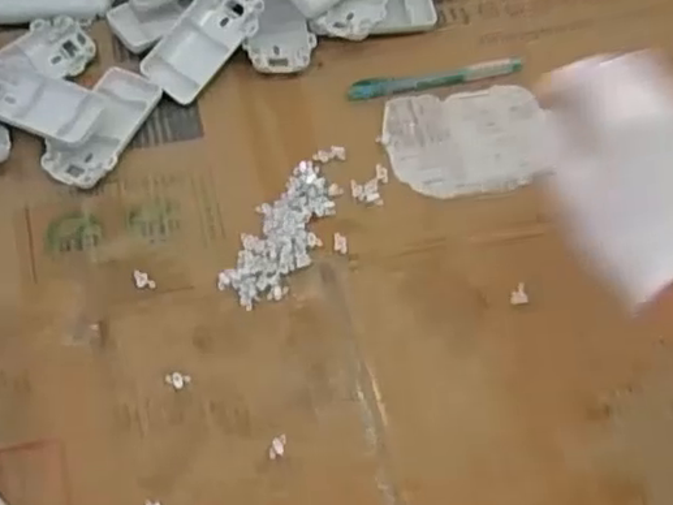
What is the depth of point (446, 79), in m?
0.582
